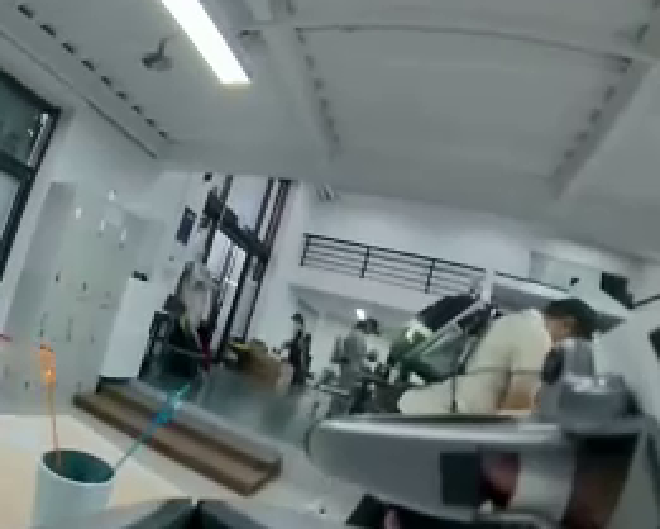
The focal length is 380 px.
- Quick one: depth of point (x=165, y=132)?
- 3.78 m
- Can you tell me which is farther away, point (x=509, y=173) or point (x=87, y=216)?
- point (x=509, y=173)
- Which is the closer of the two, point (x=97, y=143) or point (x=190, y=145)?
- point (x=97, y=143)
